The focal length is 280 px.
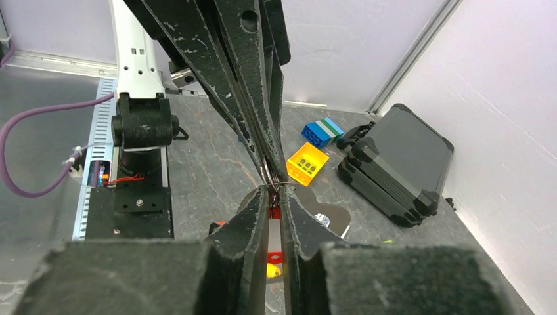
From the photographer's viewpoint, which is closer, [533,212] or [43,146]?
[43,146]

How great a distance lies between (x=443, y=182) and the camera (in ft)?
2.105

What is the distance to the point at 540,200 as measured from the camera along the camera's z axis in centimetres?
61.7

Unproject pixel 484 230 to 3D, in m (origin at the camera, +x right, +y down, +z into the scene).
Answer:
(0.521, 0.182, 0.708)

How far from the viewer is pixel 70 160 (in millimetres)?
449

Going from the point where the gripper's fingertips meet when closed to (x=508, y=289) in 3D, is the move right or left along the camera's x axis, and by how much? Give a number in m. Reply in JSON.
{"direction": "right", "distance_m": 0.027}

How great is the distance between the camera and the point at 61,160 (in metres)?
0.453

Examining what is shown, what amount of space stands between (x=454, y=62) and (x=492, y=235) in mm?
463

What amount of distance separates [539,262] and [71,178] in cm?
92.9

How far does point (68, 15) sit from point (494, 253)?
42.54 inches

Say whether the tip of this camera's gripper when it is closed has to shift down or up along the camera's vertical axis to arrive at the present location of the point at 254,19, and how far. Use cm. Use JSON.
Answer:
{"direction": "up", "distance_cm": 7.8}

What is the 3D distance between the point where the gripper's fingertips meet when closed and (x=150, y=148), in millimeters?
336

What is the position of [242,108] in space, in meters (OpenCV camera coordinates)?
(-0.017, -0.024, 0.139)

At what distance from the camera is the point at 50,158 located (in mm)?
449

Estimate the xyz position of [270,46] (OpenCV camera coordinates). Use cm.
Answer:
(-0.4, -6.5, 16.5)

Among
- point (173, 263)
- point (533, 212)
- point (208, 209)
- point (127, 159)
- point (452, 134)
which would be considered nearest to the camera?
point (173, 263)

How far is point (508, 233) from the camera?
66.3cm

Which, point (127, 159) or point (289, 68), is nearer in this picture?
point (127, 159)

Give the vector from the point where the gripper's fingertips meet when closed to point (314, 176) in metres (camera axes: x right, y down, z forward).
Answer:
(0.079, 0.020, 0.444)

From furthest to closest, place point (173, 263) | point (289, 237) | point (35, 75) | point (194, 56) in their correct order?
point (35, 75), point (194, 56), point (289, 237), point (173, 263)

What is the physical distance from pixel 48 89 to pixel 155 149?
287 millimetres

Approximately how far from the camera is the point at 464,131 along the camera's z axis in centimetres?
75.7

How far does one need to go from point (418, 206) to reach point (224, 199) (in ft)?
1.269

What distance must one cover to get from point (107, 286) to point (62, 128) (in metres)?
0.591

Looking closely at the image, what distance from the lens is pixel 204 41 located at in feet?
0.413

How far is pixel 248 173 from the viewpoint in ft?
1.896
